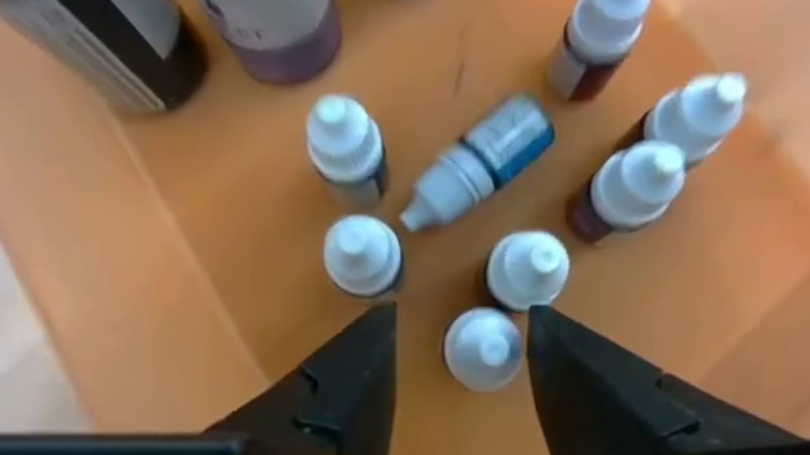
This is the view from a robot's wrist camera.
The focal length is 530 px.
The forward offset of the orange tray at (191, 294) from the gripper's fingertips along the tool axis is 4.1cm.
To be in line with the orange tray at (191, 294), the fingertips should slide 7.7cm left.
